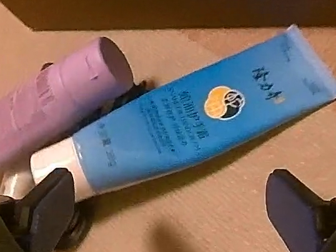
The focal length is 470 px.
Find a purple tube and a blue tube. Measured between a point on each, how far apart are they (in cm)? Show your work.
Purple tube: pixel (47, 104), depth ≈ 20.8 cm
Blue tube: pixel (203, 119), depth ≈ 20.4 cm
Difference across the image ≈ 7.1 cm
Depth difference = 20.8 - 20.4 = 0.4 cm
Total distance = sqrt(difference across the image^2 + depth difference^2) = sqrt(7.1^2 + 0.4^2) = 7.1 cm
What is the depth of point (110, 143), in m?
0.197
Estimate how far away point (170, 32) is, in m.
0.259
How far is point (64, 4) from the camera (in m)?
0.266
